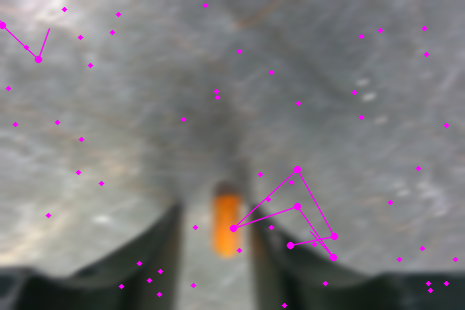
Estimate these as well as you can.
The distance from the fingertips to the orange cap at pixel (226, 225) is 0.3 inches.
